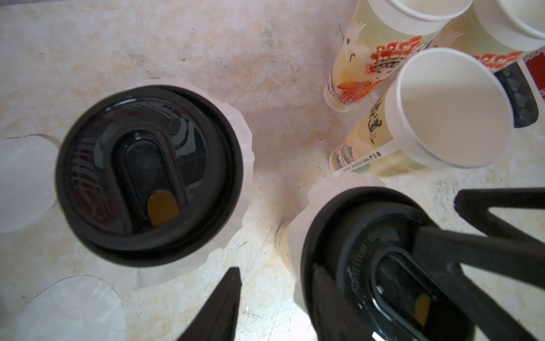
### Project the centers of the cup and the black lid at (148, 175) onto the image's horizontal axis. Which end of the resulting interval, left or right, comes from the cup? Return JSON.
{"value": "right"}

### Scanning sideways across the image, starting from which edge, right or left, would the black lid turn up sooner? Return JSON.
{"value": "left"}

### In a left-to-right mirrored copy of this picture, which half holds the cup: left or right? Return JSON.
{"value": "left"}

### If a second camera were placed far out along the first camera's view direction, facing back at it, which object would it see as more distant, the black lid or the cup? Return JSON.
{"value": "the black lid"}

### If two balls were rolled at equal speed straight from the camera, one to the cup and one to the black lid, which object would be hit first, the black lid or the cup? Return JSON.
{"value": "the black lid"}

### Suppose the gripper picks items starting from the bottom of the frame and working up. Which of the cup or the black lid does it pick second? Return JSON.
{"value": "the cup"}

